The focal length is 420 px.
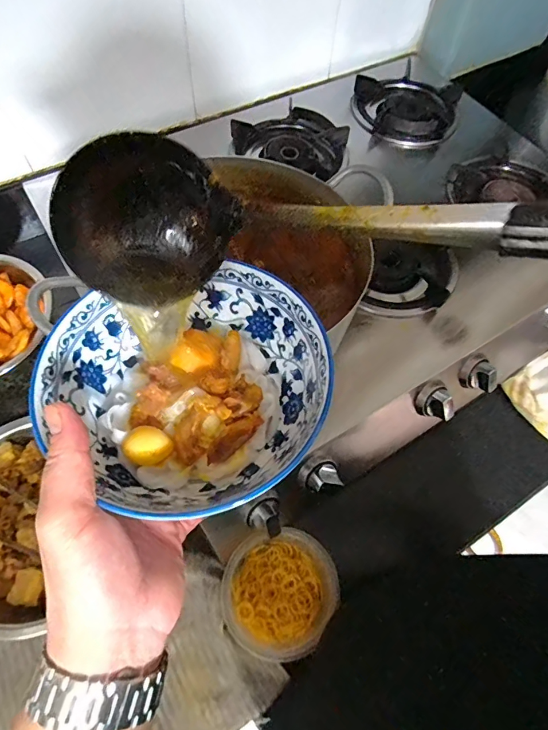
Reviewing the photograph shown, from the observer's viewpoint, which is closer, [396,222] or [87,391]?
[396,222]

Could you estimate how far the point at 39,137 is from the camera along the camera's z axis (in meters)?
0.67

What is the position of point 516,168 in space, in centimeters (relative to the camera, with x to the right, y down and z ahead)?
(43.1, -34.9, 75.4)

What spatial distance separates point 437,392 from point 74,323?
453 millimetres

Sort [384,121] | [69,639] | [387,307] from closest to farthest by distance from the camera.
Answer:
[69,639] < [387,307] < [384,121]

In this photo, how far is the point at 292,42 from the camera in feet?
2.72

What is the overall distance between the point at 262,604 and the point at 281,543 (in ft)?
0.24

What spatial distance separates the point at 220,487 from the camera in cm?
26.0

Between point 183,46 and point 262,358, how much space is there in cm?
62.5

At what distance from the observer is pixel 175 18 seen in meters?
0.63

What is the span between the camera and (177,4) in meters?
0.62

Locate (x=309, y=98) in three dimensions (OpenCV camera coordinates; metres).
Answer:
(0.065, -0.496, 0.789)

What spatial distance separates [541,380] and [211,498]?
619 mm

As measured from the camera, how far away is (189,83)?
72.1 centimetres

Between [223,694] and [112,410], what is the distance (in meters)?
0.41

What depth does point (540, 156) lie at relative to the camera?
30.38 inches

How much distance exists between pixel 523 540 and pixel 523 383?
88.0 centimetres

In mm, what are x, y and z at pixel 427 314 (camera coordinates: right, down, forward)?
(219, -72, 607)

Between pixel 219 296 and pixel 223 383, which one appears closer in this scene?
pixel 223 383

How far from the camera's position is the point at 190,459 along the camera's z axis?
10.26 inches

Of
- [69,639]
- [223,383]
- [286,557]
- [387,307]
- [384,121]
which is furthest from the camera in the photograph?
[384,121]

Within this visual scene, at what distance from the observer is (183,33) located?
2.148ft

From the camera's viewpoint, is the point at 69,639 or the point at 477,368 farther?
the point at 477,368
